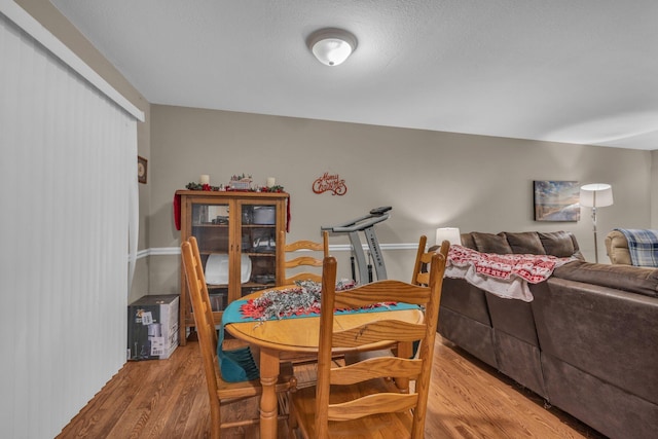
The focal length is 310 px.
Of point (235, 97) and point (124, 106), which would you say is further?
point (235, 97)

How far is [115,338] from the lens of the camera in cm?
227

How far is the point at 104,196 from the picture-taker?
2.12 meters

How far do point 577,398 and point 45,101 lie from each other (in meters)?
3.20

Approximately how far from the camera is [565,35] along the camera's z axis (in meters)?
2.01

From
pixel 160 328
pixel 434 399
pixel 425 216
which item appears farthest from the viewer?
pixel 425 216

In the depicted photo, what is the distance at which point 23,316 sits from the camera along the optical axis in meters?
1.45

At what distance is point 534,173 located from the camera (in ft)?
15.0

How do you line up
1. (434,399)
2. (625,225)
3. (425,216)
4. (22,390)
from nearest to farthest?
(22,390) → (434,399) → (425,216) → (625,225)

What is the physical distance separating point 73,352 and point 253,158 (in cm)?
231

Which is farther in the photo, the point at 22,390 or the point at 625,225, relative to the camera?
the point at 625,225

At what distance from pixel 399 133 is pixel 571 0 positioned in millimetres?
2347

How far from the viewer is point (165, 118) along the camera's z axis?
10.6ft

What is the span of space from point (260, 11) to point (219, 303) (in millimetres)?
2468

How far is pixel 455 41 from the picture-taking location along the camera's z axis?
208 cm

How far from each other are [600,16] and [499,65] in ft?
2.09

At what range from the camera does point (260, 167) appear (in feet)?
11.5

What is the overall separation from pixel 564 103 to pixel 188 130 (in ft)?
12.9

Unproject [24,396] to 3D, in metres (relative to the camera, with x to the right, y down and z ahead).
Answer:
(-1.44, 0.83, 1.45)

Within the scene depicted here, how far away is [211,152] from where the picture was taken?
337 centimetres

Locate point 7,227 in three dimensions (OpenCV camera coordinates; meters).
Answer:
(-1.42, 0.04, 1.36)

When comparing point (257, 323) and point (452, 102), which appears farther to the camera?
point (452, 102)

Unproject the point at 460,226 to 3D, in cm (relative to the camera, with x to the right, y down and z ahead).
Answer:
(181, 10, 426)
